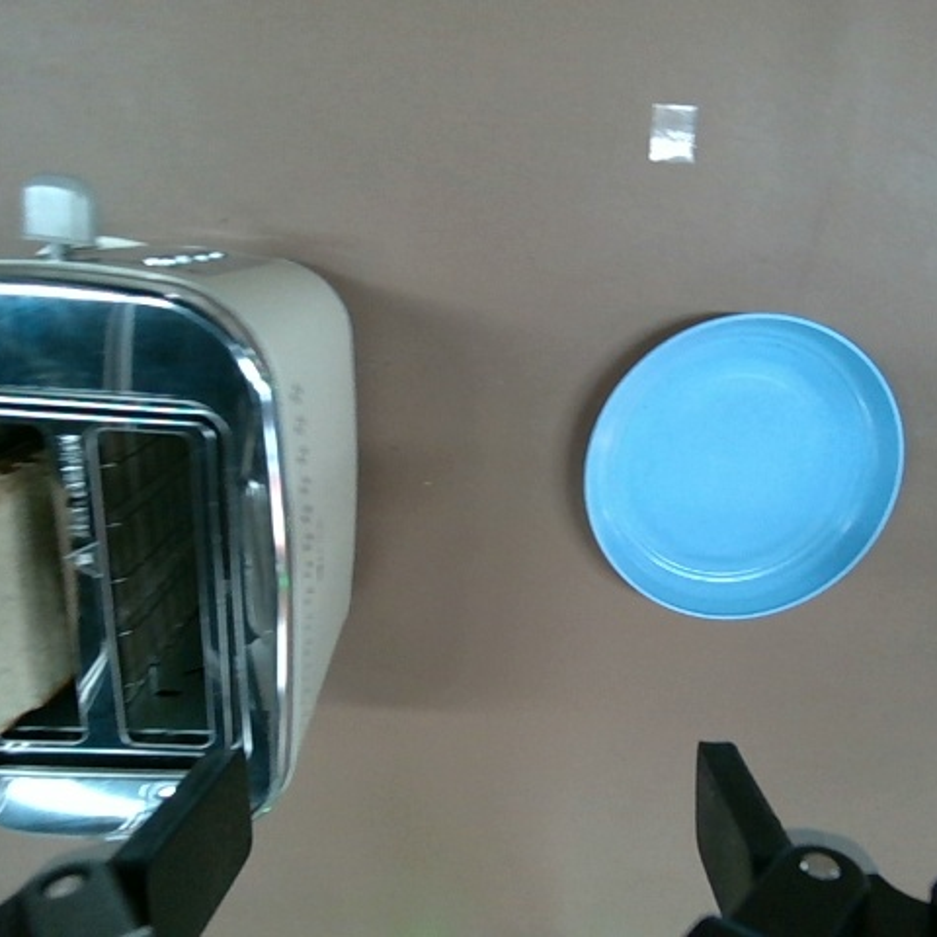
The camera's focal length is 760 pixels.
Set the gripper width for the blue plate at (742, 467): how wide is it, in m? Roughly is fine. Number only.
0.20

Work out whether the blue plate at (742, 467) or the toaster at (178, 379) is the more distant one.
blue plate

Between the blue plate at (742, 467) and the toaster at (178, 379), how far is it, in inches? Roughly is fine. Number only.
13

